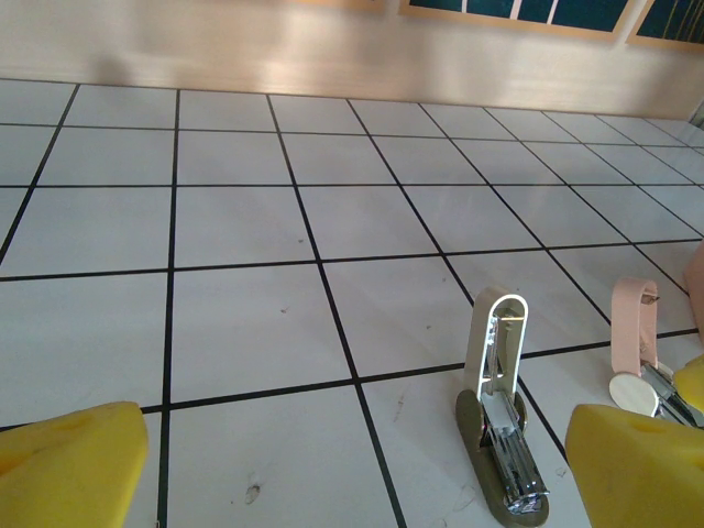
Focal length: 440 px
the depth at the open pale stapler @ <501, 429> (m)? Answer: 0.214 metres
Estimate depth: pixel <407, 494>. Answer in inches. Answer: 8.0 inches
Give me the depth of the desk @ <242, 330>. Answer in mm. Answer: 257 millimetres
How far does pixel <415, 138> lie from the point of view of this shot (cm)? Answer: 49.6 centimetres
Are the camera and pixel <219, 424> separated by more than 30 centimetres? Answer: no
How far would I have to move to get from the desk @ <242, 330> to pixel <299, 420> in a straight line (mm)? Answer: 66 millimetres
